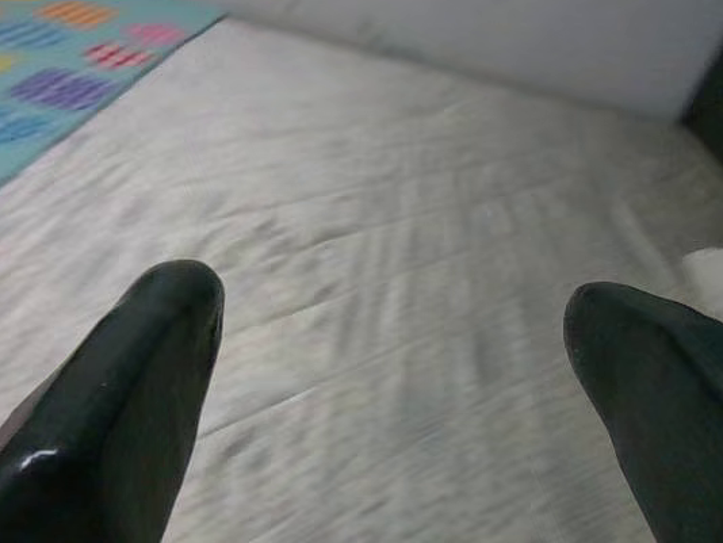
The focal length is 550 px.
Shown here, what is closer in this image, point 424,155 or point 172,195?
point 172,195

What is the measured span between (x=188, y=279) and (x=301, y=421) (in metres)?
0.442

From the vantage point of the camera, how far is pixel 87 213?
685 millimetres

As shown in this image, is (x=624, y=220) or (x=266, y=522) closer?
(x=266, y=522)

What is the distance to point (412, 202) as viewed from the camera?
86.0 centimetres

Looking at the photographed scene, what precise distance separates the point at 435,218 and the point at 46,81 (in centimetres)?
69.2

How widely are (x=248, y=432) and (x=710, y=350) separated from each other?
46.5cm

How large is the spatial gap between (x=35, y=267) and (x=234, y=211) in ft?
0.812

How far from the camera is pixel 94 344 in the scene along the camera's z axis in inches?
2.80

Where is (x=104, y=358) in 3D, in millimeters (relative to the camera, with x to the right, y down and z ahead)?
(-32, 11, 68)

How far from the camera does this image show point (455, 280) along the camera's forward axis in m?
0.726

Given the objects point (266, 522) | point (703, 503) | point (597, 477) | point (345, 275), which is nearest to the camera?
point (703, 503)

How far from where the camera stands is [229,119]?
0.954m

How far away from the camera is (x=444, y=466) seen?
0.505 metres

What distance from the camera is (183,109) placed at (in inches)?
37.45

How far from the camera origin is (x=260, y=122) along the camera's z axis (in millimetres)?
968

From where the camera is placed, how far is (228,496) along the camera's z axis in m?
0.444

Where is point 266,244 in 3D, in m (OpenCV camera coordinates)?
(-0.121, -0.034, 0.704)

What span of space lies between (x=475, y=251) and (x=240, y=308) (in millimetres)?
356

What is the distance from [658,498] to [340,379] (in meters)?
0.492

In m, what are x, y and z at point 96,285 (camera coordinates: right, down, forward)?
(-0.285, 0.015, 0.595)

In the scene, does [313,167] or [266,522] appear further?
[313,167]

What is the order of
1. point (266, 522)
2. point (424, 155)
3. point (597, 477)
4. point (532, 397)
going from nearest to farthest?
point (266, 522) → point (597, 477) → point (532, 397) → point (424, 155)
